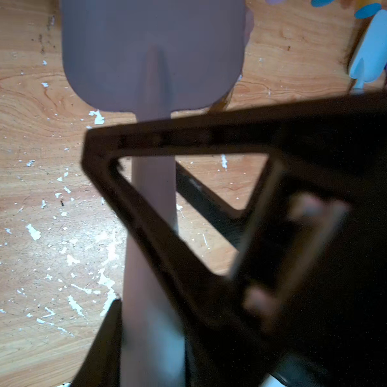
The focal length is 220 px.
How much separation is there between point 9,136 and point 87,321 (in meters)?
0.243

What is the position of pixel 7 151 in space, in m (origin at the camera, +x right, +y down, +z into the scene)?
(-0.184, -0.040, 0.182)

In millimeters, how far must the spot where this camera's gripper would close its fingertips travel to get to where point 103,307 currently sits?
242

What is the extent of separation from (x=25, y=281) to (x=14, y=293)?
0.065 feet

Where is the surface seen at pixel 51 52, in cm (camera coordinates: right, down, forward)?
(-13.5, -12.6, 18.0)

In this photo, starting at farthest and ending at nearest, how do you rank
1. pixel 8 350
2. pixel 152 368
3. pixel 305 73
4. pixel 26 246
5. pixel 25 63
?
pixel 305 73
pixel 8 350
pixel 26 246
pixel 25 63
pixel 152 368

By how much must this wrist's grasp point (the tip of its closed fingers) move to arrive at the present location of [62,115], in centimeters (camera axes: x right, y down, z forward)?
(-11.5, -12.4, 10.5)

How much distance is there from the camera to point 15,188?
194 millimetres

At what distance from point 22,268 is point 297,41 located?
0.442m

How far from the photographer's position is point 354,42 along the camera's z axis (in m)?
0.376

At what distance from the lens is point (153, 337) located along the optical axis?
7.0 cm

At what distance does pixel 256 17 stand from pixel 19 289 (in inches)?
16.49

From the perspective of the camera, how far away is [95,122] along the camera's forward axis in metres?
0.218

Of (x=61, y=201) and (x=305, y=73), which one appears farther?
(x=305, y=73)

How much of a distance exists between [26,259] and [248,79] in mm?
344

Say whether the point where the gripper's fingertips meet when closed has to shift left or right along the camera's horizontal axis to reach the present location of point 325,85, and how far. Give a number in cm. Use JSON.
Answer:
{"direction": "right", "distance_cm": 21.4}

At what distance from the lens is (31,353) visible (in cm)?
25.3

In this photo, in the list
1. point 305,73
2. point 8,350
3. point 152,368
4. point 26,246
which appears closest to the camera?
point 152,368

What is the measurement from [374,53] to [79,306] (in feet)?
1.813

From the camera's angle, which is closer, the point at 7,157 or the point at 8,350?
the point at 7,157

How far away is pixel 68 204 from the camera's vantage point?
22.6 cm

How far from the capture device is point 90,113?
0.213m

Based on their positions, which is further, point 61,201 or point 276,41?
point 276,41

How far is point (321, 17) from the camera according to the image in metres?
0.330

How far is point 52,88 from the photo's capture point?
189 millimetres

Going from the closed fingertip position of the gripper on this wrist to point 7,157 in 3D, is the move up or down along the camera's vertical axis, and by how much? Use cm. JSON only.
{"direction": "up", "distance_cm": 8.1}

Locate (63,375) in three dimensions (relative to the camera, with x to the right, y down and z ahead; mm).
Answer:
(-186, 243, 285)
